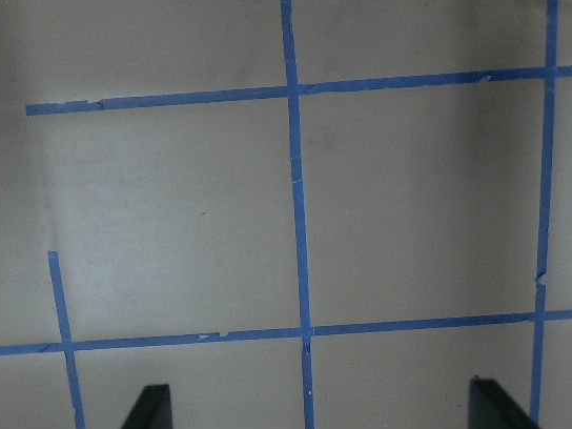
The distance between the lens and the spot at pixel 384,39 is 44.2 centimeters.
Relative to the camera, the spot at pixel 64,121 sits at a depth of 45.4 centimeters.
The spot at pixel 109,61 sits 44.4 centimeters from the camera.
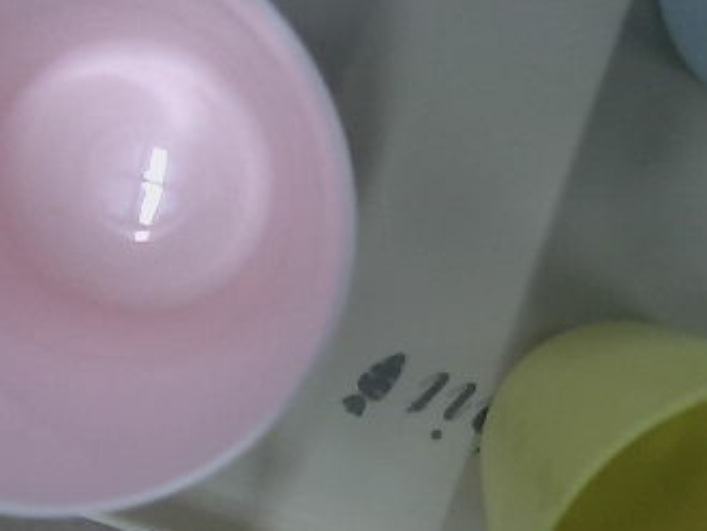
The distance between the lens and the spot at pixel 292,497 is 21.7 centimeters.
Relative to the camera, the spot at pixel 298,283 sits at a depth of 14.8 centimeters.
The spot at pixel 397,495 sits 21.8 centimeters from the camera.
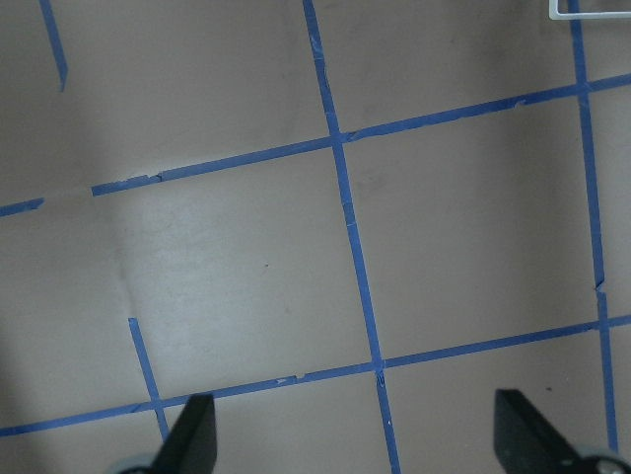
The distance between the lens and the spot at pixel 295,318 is 48.1 centimeters.
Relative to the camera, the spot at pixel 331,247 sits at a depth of 46.5 centimeters.
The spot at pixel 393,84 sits 43.2 centimeters from the camera.
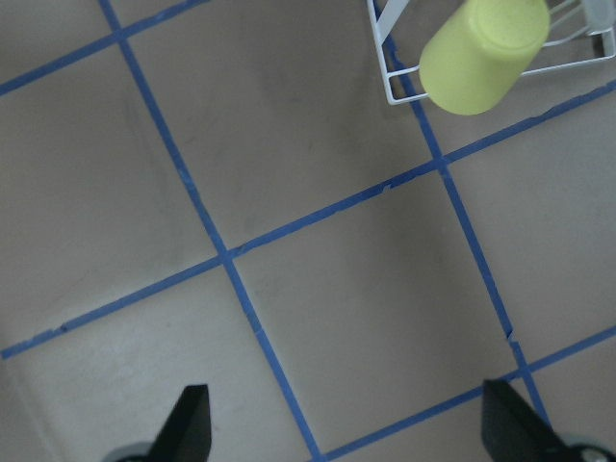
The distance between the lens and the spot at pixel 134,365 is 45.5 centimeters.
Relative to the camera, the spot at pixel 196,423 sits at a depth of 13.0 centimeters.
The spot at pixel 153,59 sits 42.9 centimeters from the camera.
